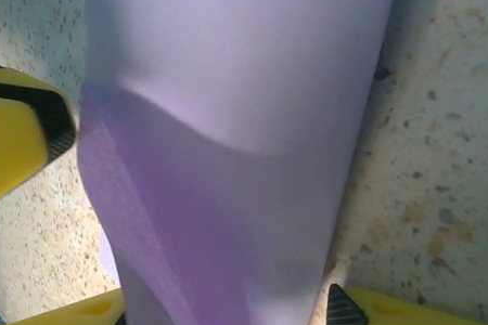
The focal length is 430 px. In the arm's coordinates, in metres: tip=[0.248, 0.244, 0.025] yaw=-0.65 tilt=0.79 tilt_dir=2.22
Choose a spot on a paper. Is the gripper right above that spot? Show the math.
Paper: at (238, 0)
Spot straight below the gripper: (257, 297)
Gap right in the image ≈ -0.006 m
Gap up in the image ≈ 0.064 m
Image right, in the arm's axes = (cos(yaw), sin(yaw)) = (cos(-0.65), sin(-0.65)) = (0.796, -0.605)
Image up, in the arm's axes = (-sin(yaw), cos(yaw)) = (0.605, 0.796)
Move = gap right × image right + gap up × image up = -0.006 × (0.796, -0.605) + 0.064 × (0.605, 0.796) = (0.034, 0.055) m
Target = tip + move = (0.248, 0.244) + (0.034, 0.055) = (0.282, 0.299) m
Distance to move = √(0.034² + 0.055²) = 0.065 m
Lined up (within 0.02 m)? 0.065 ≥ 0.02, so no
